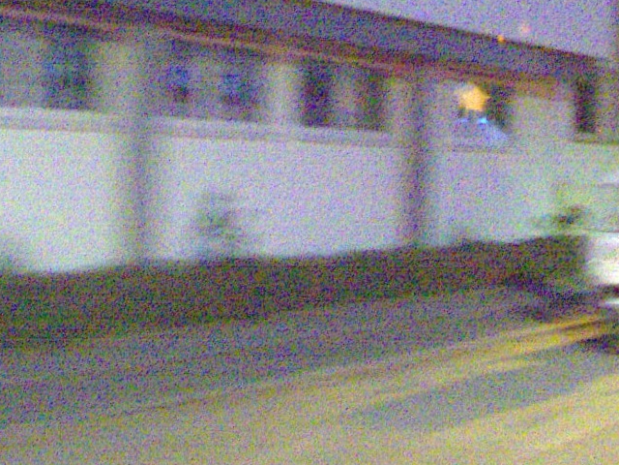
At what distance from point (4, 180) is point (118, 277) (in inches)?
65.7

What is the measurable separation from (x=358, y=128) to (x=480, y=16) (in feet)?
7.94

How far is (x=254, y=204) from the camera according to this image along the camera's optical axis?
1264 cm

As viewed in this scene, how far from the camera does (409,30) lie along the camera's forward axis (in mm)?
13700

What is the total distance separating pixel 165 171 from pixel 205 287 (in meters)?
2.48

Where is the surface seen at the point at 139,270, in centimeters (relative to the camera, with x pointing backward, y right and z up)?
(-1038, -185, -41)

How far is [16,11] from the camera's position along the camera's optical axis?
9.67 meters

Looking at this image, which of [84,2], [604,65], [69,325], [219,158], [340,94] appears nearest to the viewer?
[69,325]

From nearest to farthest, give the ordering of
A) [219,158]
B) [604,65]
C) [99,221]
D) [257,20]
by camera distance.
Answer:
[99,221] → [257,20] → [219,158] → [604,65]

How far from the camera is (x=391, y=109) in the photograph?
15089 mm

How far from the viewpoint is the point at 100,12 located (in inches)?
416

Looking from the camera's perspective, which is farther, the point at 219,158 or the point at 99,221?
the point at 219,158

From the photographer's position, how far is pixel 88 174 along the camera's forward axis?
10.4m

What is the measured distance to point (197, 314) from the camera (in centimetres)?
895

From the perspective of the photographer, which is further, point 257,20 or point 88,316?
point 257,20

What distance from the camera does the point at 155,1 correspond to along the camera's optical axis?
10.0 metres

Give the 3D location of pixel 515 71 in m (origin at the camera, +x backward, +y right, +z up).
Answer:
(-17.88, 3.53, 2.75)

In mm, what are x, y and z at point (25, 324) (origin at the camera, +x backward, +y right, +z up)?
(-7543, -2278, -724)

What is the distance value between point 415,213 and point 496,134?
332 centimetres

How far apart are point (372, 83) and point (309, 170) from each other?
8.52 ft

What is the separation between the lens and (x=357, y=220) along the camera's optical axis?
566 inches

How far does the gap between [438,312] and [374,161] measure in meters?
4.07

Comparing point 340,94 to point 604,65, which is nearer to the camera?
point 340,94
